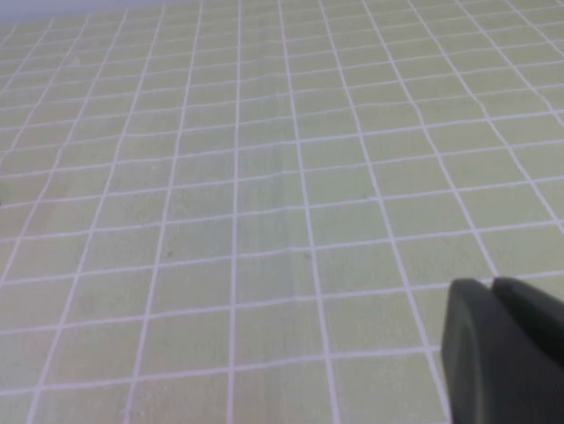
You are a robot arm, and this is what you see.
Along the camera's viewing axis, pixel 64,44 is 63 cm out.
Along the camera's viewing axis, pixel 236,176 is 40 cm out.
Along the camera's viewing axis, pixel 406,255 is 32 cm out.
